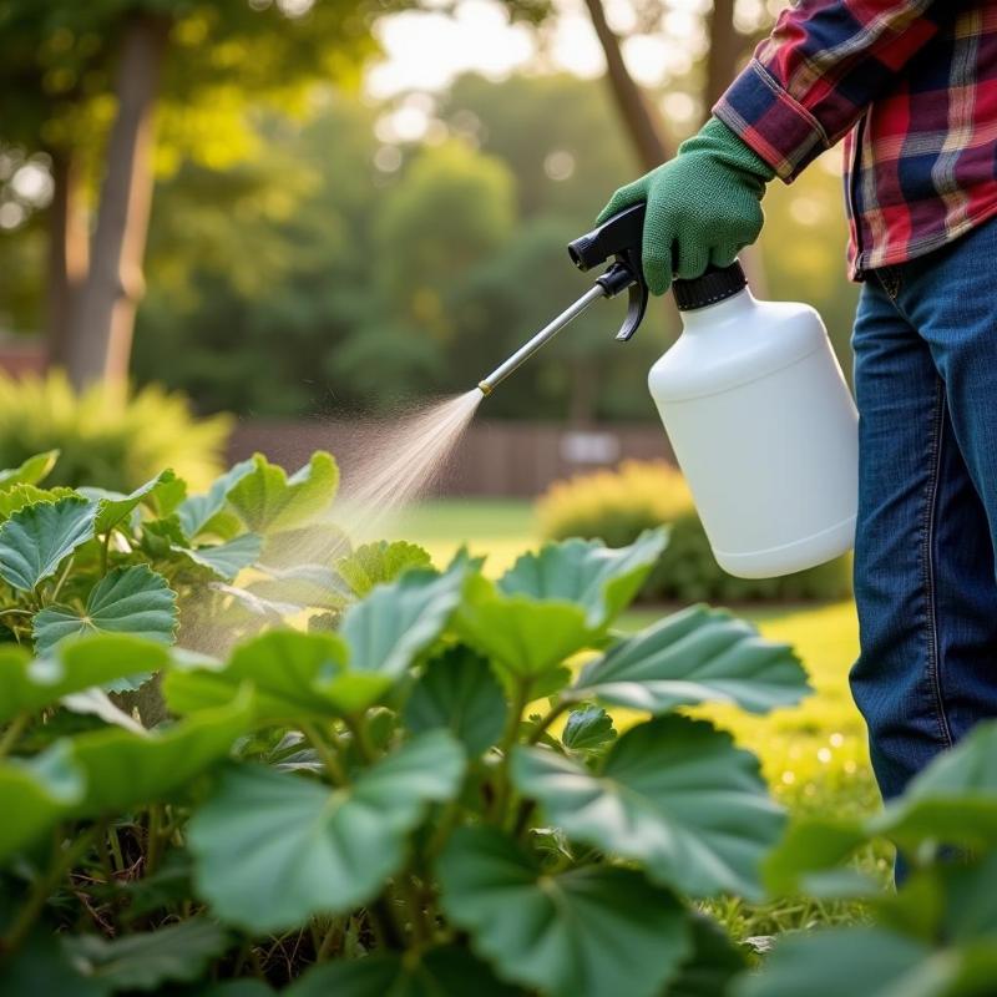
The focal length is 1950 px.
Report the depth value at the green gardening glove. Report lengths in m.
1.37 m
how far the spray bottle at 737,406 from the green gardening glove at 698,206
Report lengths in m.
0.15 m
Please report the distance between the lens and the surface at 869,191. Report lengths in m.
1.37 m
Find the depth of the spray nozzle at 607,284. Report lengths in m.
1.43 m
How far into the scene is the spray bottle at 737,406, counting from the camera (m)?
1.40 m
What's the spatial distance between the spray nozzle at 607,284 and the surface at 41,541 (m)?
0.45 m
